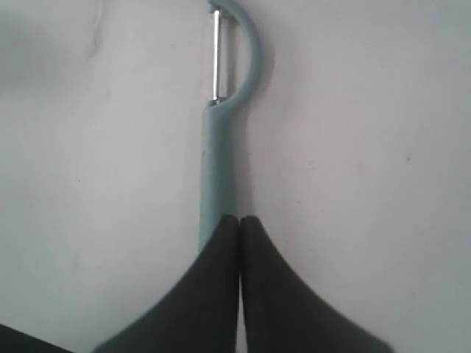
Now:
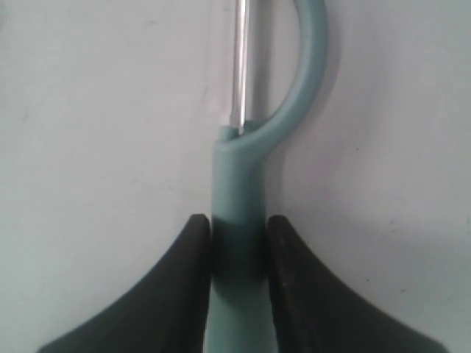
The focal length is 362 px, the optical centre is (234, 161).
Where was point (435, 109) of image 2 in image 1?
[330, 94]
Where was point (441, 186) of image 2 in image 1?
[336, 139]
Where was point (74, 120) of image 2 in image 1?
[137, 99]
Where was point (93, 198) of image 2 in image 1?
[143, 143]
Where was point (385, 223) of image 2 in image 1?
[304, 162]
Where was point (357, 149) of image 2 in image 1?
[286, 117]
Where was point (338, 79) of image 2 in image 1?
[275, 77]
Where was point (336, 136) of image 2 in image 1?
[274, 109]
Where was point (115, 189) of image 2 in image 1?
[155, 138]
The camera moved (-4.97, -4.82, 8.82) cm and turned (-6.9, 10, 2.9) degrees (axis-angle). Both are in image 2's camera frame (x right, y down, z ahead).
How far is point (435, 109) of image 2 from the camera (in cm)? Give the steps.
Match in image 1: (330, 94)
Lens distortion: small
Without the rotation = (330, 94) rotated by (6.9, -10, -2.9) degrees = (262, 47)
Disparity in x = 262 - 435 = -173 px
Pixels from centre = 262 - 234 = 28 px
Depth = (focal length × move right - pixels from centre × move ahead) / disparity = (362 × (-4.97) - 28 × 8.82) / (-173) = (-1799.14 - 246.96) / (-173) = -2046.1 / (-173) = 11.8 cm
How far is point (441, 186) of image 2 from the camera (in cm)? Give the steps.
Match in image 1: (336, 139)
Lens distortion: small
Without the rotation = (336, 139) rotated by (6.9, -10, -2.9) degrees = (269, 93)
Disparity in x = 269 - 441 = -172 px
Pixels from centre = 269 - 234 = 35 px
Depth = (focal length × move right - pixels from centre × move ahead) / disparity = (362 × (-4.97) - 35 × 8.82) / (-172) = (-1799.14 - 308.7) / (-172) = -2107.84 / (-172) = 12.3 cm
